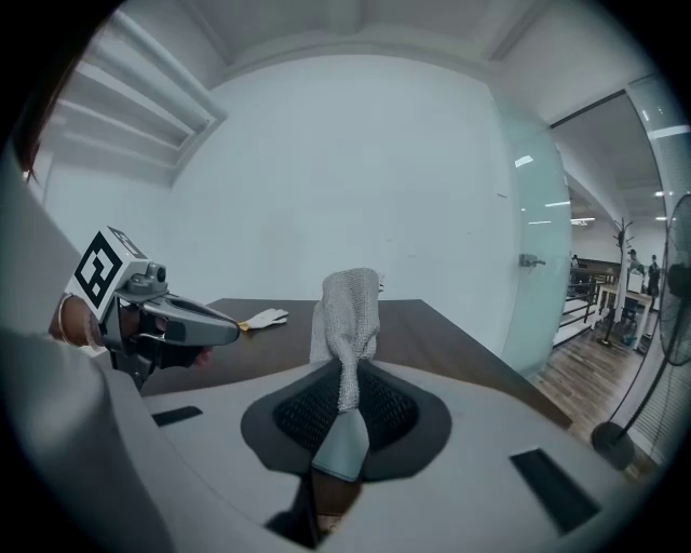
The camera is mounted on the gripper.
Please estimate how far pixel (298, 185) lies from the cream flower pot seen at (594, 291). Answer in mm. I don't see any cream flower pot in this image.
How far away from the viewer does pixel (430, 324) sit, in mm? 570 millimeters
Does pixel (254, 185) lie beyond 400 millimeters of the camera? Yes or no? yes
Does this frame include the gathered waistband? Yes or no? no
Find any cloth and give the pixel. (349, 307)
